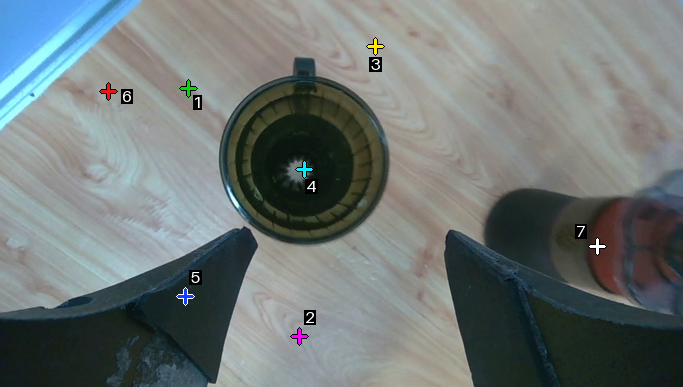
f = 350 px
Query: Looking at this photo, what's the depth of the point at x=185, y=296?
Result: 93 mm
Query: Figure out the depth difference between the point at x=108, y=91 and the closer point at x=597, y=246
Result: 42 mm
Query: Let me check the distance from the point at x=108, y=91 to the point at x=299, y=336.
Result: 249 mm
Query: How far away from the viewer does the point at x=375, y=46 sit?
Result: 314 mm
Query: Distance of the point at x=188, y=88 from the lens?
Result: 280 mm
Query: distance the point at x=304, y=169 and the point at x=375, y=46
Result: 130 mm
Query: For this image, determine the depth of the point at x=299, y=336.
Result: 294 mm
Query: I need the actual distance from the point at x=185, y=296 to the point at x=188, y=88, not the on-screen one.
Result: 235 mm
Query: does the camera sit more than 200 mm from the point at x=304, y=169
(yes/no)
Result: Yes
